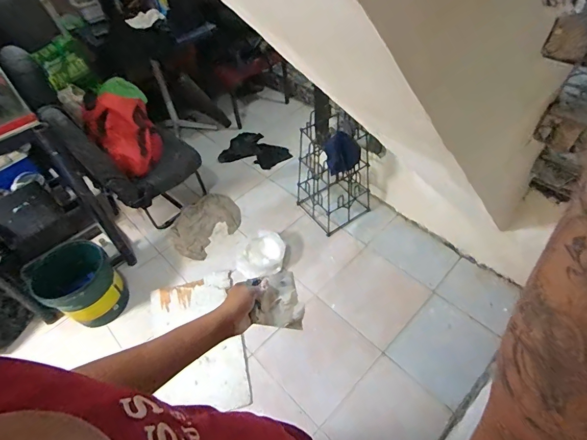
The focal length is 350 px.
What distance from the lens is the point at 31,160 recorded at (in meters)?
2.26

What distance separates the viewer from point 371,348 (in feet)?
4.74

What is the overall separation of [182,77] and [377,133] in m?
2.34

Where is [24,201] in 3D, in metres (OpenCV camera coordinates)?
(-1.406, -0.095, 1.836)

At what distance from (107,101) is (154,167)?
14.49 inches

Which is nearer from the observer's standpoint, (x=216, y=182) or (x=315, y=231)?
(x=315, y=231)

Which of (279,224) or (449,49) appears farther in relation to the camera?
(279,224)

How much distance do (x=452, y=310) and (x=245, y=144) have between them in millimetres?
1705

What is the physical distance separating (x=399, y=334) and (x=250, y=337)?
669 millimetres

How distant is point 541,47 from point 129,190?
1.71 m

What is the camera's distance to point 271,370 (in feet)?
4.82

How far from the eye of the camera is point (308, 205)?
2.00 metres

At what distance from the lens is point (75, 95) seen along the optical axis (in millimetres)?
1851

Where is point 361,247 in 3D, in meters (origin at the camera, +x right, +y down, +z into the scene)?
(0.359, 0.145, 1.864)

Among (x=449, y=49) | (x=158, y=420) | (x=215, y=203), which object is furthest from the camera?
(x=215, y=203)

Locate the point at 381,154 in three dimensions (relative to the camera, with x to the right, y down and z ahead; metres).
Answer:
(0.462, -0.346, 1.853)

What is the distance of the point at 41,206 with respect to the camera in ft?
6.11

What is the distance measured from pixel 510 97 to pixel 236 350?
1.40 meters

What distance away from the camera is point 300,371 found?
1439 millimetres

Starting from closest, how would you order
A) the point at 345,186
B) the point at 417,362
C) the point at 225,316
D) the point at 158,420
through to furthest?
the point at 158,420, the point at 225,316, the point at 417,362, the point at 345,186

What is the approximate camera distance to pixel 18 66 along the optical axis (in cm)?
139.6

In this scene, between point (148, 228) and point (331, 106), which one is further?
point (148, 228)

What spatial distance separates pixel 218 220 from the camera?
2.03 m
